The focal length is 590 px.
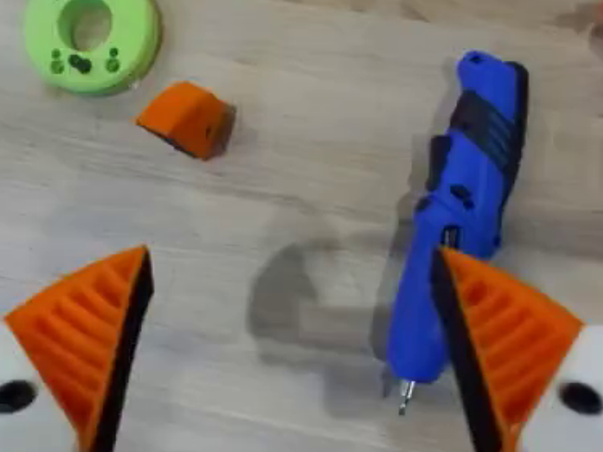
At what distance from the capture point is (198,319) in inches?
15.65

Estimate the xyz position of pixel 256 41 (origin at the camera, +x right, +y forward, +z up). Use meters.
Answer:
(-0.031, 0.401, 0.126)

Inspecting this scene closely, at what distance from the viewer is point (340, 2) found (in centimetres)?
39.8

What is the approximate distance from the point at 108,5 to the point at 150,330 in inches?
8.60

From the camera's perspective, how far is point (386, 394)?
38.8 cm

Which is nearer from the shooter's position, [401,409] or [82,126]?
[401,409]

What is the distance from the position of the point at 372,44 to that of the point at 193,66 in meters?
0.12

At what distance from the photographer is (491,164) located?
350 millimetres

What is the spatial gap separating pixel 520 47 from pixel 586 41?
42mm

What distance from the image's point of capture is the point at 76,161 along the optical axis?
0.41 meters

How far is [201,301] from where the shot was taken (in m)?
0.40

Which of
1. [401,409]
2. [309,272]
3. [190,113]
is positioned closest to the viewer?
[190,113]

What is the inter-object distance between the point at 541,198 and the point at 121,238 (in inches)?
11.08

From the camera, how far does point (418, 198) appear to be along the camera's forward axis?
39.1 cm

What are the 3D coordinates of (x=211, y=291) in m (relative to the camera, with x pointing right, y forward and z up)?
(-0.061, 0.398, -0.045)

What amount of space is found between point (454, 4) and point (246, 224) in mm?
200

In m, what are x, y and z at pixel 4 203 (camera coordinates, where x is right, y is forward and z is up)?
(-0.209, 0.409, 0.016)

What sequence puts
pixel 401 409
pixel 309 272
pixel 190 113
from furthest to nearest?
pixel 309 272, pixel 401 409, pixel 190 113

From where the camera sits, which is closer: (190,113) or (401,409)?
(190,113)

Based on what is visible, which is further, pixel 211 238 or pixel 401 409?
pixel 211 238

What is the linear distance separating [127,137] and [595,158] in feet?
1.02

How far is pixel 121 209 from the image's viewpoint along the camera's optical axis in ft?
1.32

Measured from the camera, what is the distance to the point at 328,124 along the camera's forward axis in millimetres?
396
